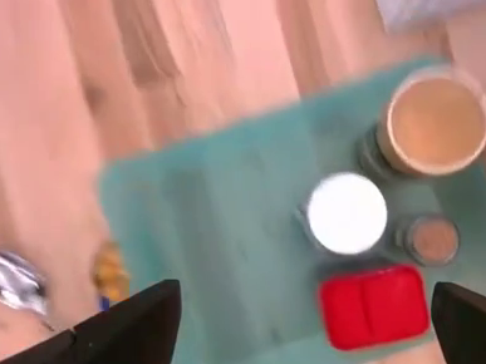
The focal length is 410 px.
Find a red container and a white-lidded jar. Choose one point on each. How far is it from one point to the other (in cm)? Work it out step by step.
Red container: at (373, 308), depth ≈ 25.9 cm
White-lidded jar: at (347, 210), depth ≈ 23.3 cm
Offset in the image plane ≈ 6.4 cm
Depth offset = 25.9 - 23.3 = 2.6 cm
Straight-line distance = √(offset in the image plane² + depth offset²) = √(6.4² + 2.6²) = 6.9 cm
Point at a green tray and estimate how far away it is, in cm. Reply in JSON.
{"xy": [207, 251], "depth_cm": 34.6}
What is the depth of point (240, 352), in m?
0.347
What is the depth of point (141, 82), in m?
0.346
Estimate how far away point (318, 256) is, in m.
0.345
